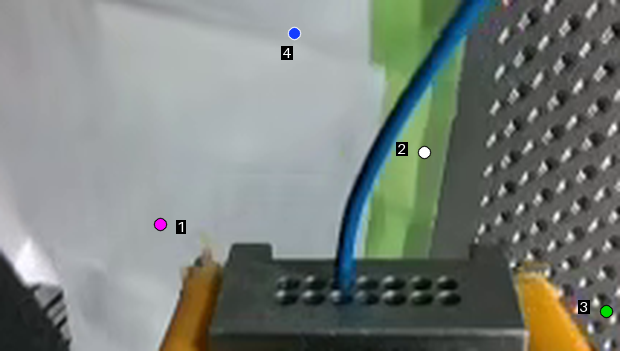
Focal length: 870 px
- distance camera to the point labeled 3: 489 mm
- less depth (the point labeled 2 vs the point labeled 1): the point labeled 2
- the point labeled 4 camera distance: 484 mm
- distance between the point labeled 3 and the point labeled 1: 310 mm
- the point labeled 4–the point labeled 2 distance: 98 mm
